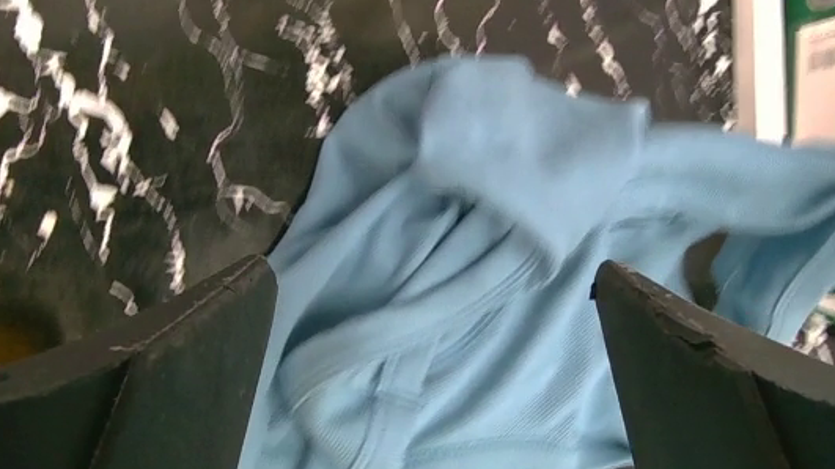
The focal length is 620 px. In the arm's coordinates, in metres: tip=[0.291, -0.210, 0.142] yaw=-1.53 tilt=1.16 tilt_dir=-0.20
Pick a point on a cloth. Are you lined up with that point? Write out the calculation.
Cloth: pixel (434, 370)
Going straight down, the gripper lands at: (308, 296)
Offset right in the image ≈ 0.053 m
Offset up in the image ≈ -0.029 m
Image right, in the arm's axes = (cos(yaw), sin(yaw)) = (cos(-1.53), sin(-1.53)) = (0.041, -0.999)
Image up, in the arm's axes = (-sin(yaw), cos(yaw)) = (0.999, 0.041)
Move = offset right × image right + offset up × image up = 0.053 × (0.041, -0.999) + (-0.029) × (0.999, 0.041) = (-0.027, -0.054) m
New position = tip + move = (0.291, -0.210) + (-0.027, -0.054) = (0.264, -0.264) m
Distance to move = √((-0.027)² + (-0.054)²) = 0.060 m
Lined up (within 0.02 m)? 0.060 ≥ 0.02, so no
